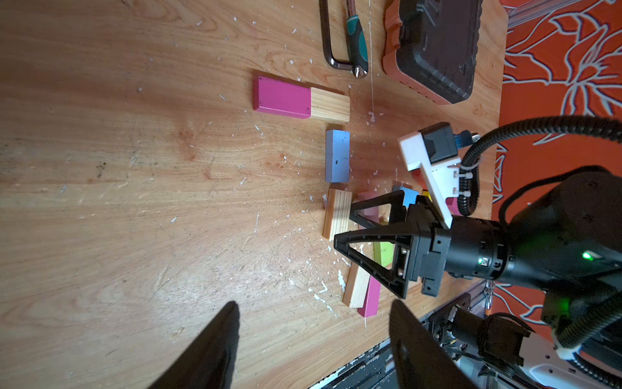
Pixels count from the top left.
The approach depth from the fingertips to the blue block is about 0.193 metres.
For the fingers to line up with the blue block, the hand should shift 0.030 metres to the right.
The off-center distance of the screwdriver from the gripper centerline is 0.052 metres to the right.
